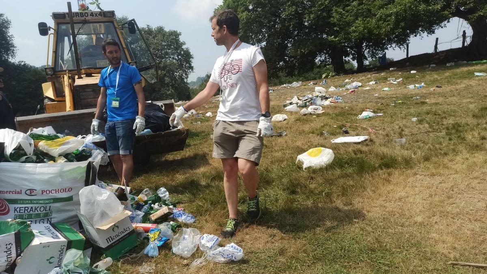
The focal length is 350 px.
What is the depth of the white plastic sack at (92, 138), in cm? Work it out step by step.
Edge pixels: (78, 138), (103, 135)
Real size ≈ 30.8 cm
Size in the image = √((103 - 78)² + (138 - 135)²) = 25 px
Distance = focal length × real size / size in the image = 350 × 30.8 / 25 = 431.2 cm
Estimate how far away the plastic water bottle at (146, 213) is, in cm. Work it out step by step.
Edge pixels: (148, 202), (144, 222)
Real size ≈ 18.8 cm
Size in the image = √((148 - 144)² + (222 - 202)²) = 20 px
Distance = focal length × real size / size in the image = 350 × 18.8 / 20 = 329.0 cm
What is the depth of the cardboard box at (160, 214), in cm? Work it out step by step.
Edge pixels: (150, 220), (171, 208)
Real size ≈ 21.0 cm
Size in the image = √((171 - 150)² + (220 - 208)²) = 24 px
Distance = focal length × real size / size in the image = 350 × 21.0 / 24 = 306.2 cm
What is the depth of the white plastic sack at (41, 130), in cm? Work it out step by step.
Edge pixels: (26, 133), (55, 131)
Real size ≈ 29.7 cm
Size in the image = √((55 - 26)² + (133 - 131)²) = 29 px
Distance = focal length × real size / size in the image = 350 × 29.7 / 29 = 358.4 cm
